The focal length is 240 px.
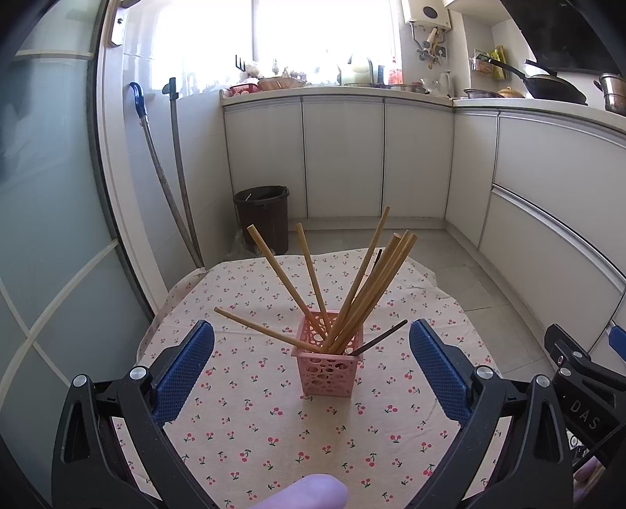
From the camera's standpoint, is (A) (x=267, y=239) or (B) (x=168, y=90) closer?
(B) (x=168, y=90)

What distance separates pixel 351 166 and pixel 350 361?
3.543 ft

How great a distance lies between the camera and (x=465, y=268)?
0.968 m

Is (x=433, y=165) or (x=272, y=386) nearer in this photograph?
(x=272, y=386)

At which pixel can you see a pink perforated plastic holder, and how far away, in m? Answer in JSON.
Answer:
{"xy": [328, 362], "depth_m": 0.242}

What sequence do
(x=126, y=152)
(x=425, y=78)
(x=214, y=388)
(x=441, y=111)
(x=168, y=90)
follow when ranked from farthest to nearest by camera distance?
(x=425, y=78) > (x=441, y=111) > (x=168, y=90) > (x=126, y=152) > (x=214, y=388)

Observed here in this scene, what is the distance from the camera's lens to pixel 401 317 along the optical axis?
1.333 ft

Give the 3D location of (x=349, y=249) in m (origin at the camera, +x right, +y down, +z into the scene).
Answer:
(0.176, -0.032, 1.174)

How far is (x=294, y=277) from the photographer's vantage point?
524 millimetres

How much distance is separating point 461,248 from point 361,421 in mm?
1175

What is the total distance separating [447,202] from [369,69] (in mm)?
980

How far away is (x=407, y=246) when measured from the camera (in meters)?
0.247

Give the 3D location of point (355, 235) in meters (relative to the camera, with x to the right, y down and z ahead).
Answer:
(0.230, -0.112, 1.296)

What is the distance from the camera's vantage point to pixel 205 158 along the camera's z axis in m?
0.900

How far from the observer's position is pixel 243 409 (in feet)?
0.881

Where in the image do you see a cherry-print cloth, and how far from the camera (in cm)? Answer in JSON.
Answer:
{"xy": [274, 423], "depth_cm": 25.3}

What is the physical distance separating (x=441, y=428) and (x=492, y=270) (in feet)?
2.979

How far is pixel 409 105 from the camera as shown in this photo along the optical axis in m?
0.964

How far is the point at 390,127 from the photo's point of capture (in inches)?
40.62
